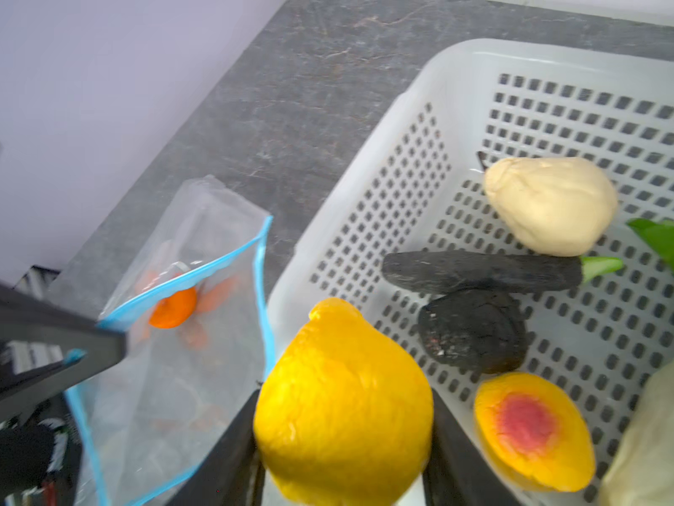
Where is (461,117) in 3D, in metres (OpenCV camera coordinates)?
(0.113, -0.116, 0.253)

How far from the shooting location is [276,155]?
0.397 metres

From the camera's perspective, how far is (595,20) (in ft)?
0.958

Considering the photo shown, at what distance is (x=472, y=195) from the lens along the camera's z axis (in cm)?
27.5

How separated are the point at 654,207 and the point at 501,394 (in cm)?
17.5

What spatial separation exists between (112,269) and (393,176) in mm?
450

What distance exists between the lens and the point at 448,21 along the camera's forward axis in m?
0.363

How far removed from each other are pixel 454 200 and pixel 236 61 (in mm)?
470

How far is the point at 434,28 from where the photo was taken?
0.369 m

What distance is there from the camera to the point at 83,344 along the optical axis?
14.7cm

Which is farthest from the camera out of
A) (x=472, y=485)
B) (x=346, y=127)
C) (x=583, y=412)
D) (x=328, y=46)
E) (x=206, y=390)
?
(x=328, y=46)

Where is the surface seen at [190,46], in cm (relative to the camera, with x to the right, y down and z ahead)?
(-26.4, -34.8, 50.2)

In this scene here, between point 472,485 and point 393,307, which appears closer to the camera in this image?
point 472,485

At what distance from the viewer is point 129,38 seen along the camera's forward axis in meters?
0.446

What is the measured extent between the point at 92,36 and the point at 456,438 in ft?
2.061

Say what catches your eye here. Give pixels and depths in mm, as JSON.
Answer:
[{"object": "white basket", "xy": [501, 47], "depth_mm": 204}]

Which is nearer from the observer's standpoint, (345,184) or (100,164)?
(345,184)

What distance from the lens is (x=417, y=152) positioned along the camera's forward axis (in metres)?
0.239
